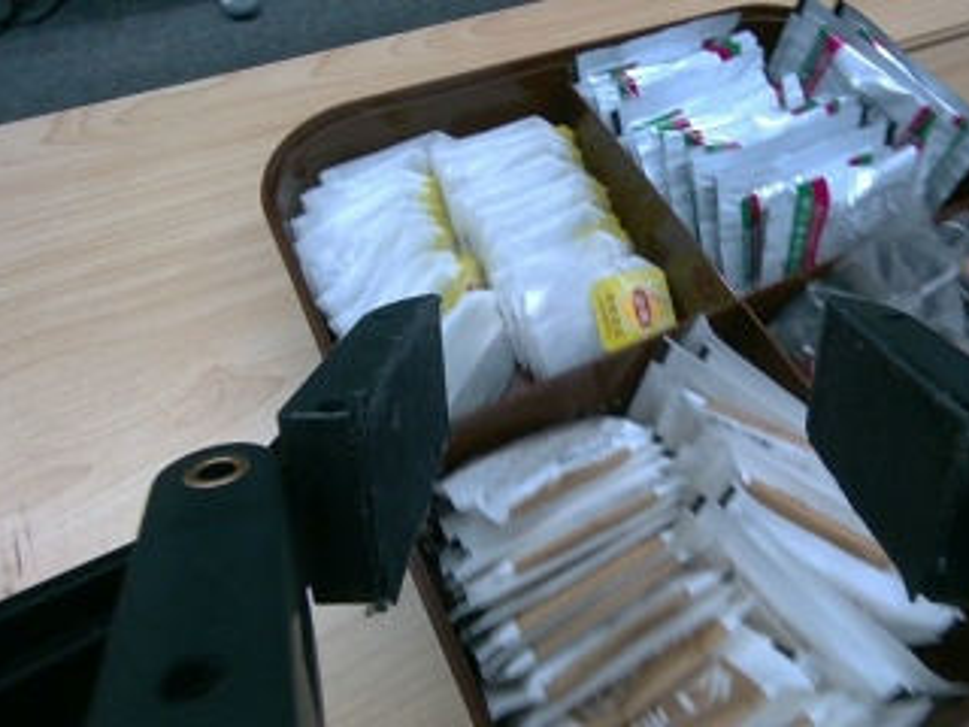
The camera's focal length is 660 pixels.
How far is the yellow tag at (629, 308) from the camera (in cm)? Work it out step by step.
True size ≈ 2.8 cm
Edges: (597, 318), (667, 297)
Apparent size = √((667 - 597)² + (318 - 297)²) = 73 px
Distance from the camera = focal length · true size / apparent size = 660 · 2.8 / 73 = 25.3 cm
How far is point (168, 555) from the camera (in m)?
0.061
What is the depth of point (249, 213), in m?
0.285
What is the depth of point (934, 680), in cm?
16.1
